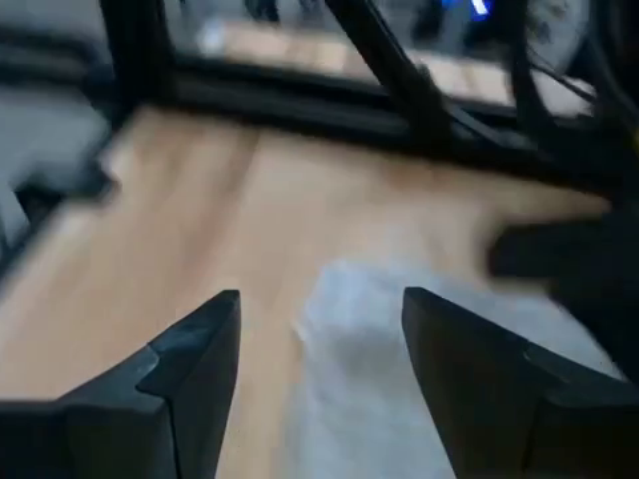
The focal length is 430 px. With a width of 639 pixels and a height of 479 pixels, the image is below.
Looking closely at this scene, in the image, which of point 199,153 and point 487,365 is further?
point 199,153

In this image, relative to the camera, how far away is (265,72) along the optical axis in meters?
0.329

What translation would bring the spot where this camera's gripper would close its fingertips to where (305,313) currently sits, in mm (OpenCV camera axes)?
(-9, 18, 106)

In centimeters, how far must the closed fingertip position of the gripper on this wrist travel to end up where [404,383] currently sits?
10.6

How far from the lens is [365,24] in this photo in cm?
25.9

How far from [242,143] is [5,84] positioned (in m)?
0.193

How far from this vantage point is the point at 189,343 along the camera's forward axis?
2.84 inches

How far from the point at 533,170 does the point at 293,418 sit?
0.237 m

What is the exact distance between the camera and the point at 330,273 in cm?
23.5

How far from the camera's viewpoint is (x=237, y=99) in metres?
0.315

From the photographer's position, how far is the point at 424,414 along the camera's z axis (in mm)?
190

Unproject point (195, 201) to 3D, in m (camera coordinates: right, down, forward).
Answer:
(-0.076, -0.023, 0.258)

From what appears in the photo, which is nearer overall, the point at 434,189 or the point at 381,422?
the point at 381,422

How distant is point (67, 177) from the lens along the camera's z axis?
0.249m

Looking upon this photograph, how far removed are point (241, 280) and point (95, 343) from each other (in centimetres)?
7.6

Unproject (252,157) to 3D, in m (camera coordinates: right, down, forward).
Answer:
(-0.047, -0.056, 0.292)

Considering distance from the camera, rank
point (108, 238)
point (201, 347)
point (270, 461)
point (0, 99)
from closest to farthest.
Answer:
point (201, 347) → point (270, 461) → point (108, 238) → point (0, 99)

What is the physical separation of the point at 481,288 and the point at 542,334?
3.6 cm

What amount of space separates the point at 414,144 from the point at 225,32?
21.4 cm

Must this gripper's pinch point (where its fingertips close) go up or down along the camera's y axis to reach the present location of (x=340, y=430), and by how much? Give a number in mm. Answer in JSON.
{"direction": "down", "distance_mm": 61}

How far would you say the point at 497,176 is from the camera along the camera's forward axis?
311mm

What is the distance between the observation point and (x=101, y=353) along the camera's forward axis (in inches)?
7.32

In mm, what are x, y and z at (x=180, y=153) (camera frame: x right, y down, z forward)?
(-95, -58, 286)

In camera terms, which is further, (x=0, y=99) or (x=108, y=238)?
(x=0, y=99)

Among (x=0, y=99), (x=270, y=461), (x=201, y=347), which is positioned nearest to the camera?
(x=201, y=347)

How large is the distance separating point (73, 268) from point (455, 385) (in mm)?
202

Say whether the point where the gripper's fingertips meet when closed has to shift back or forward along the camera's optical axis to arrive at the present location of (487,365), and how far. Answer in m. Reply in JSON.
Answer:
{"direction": "back", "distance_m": 0.036}
